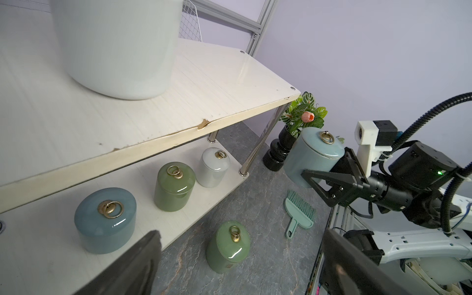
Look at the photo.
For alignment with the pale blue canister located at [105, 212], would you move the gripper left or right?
left
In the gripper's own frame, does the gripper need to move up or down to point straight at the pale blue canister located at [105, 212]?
down
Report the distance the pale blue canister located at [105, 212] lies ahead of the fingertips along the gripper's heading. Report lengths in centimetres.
roughly 11.2 cm
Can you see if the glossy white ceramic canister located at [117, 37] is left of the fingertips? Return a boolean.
true
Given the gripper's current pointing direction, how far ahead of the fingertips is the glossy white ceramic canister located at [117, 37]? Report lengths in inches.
roughly 2.2 in
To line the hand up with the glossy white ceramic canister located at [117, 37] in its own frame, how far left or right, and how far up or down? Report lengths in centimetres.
left 7.3 cm, up 9.7 cm
